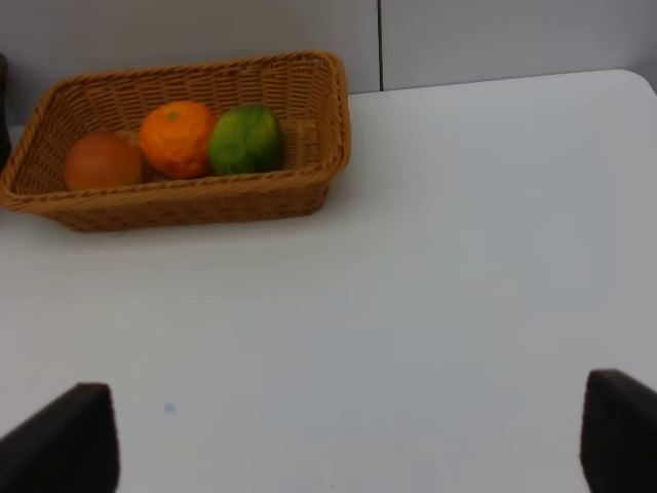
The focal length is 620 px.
Input: I need to center on the tan basket at (309,196). Shift left or right?
Output: left
Input: How far away along the pointing direction is the tan basket at (309,196) from the gripper fingertips? [centimeters] Just the number.
Output: 39.4
